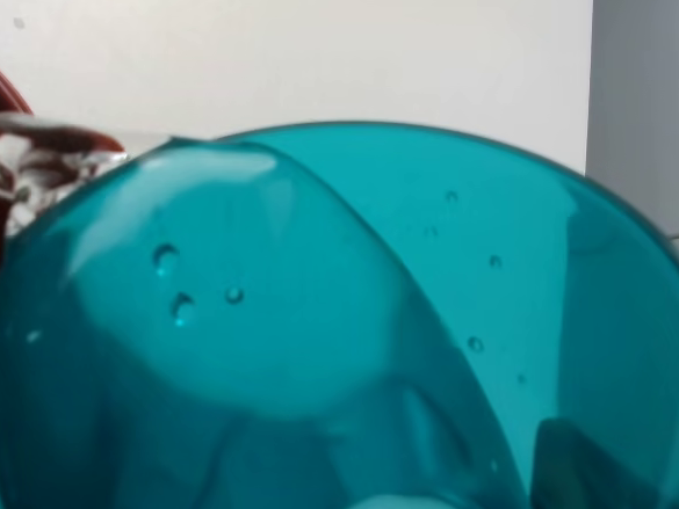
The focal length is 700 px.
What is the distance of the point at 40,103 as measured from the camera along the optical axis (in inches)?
9.21

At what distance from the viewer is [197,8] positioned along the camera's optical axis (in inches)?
11.14

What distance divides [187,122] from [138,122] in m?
0.020

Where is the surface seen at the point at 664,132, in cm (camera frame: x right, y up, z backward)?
(24.8, 9.3, -54.9)

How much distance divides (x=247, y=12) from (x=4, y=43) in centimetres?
10.5

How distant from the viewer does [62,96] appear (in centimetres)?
23.9

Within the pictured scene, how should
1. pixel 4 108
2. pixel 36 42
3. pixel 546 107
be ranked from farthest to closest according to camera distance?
pixel 546 107 > pixel 36 42 > pixel 4 108

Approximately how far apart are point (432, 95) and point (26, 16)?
206mm

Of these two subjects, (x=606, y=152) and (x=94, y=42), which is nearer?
(x=94, y=42)

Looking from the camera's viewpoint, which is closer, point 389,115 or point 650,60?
point 389,115

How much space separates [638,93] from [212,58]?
410mm

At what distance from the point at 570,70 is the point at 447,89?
0.134 m

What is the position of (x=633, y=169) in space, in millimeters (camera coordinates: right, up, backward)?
(231, 67, -564)

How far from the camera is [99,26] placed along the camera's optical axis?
253mm

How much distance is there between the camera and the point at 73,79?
0.797ft

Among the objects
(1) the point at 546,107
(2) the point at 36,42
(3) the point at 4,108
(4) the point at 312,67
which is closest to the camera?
(3) the point at 4,108

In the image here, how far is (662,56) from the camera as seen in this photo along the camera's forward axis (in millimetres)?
560

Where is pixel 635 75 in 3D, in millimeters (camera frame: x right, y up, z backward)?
(237, 143, -575)

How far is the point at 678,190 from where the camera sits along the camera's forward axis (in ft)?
1.750

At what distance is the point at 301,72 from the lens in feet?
1.032

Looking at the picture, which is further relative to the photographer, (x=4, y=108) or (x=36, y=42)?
(x=36, y=42)

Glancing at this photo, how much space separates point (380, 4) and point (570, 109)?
175 millimetres

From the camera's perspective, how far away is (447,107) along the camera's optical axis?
38.1 cm
